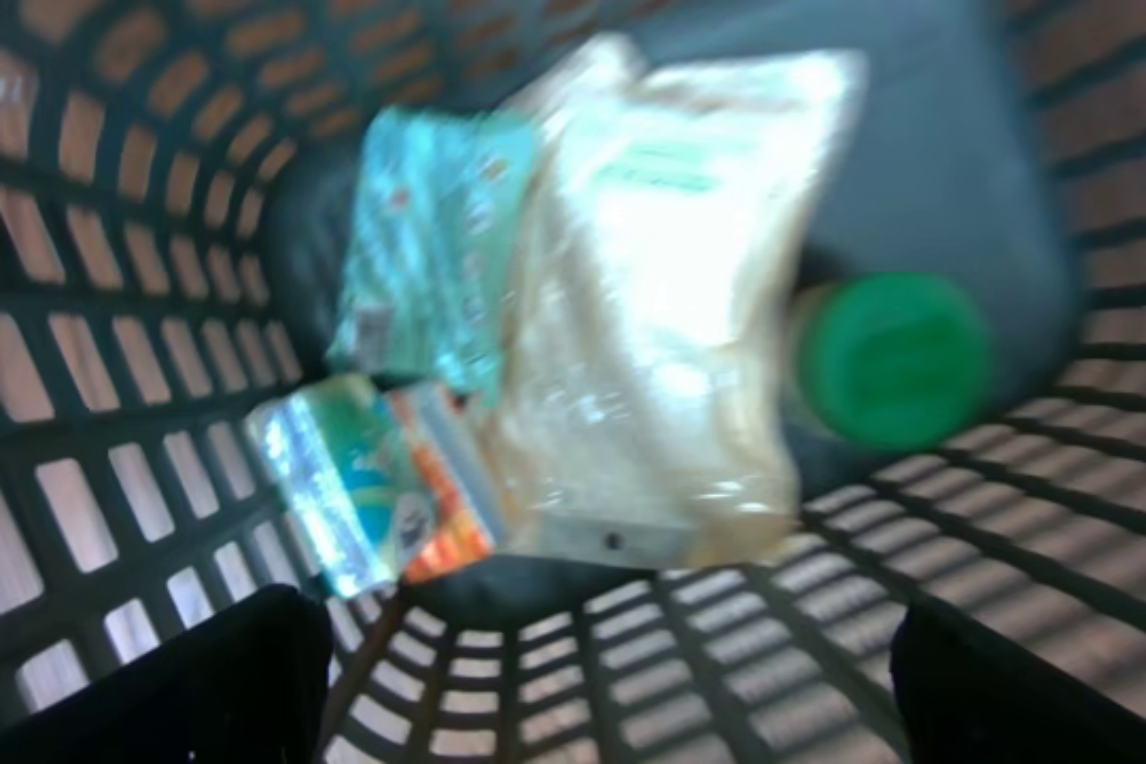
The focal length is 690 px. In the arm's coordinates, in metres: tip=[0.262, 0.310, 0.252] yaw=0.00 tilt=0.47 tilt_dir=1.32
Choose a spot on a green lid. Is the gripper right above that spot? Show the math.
Green lid: at (892, 346)
Where the gripper would land: (538, 460)
Offset right in the picture ≈ 0.122 m
Offset up in the picture ≈ 0.048 m
Picture right, in the arm's axes = (cos(yaw), sin(yaw)) = (cos(0.00), sin(0.00)) = (1.000, 0.000)
Picture up, in the arm's axes = (-sin(yaw), cos(yaw)) = (0.000, 1.000)
Move = offset right × picture right + offset up × picture up = 0.122 × (1.000, 0.000) + 0.048 × (0.000, 1.000) = (0.122, 0.048) m
Goal = tip + move = (0.262, 0.310) + (0.122, 0.048) = (0.384, 0.358) m
Distance to move = √(0.122² + 0.048²) = 0.131 m
Lined up (within 0.02 m)? 0.131 ≥ 0.02, so no
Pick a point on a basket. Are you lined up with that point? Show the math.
Basket: at (143, 126)
Where the gripper would land: (538, 460)
Offset right in the picture ≈ -0.119 m
Offset up in the picture ≈ 0.107 m
Picture right, in the arm's axes = (cos(yaw), sin(yaw)) = (cos(0.00), sin(0.00)) = (1.000, 0.000)
Picture up, in the arm's axes = (-sin(yaw), cos(yaw)) = (0.000, 1.000)
Move = offset right × picture right + offset up × picture up = -0.119 × (1.000, 0.000) + 0.107 × (0.000, 1.000) = (-0.119, 0.107) m
Goal = tip + move = (0.262, 0.310) + (-0.119, 0.107) = (0.143, 0.417) m
Distance to move = √((-0.119)² + 0.107²) = 0.160 m
Lined up (within 0.02 m)? 0.160 ≥ 0.02, so no
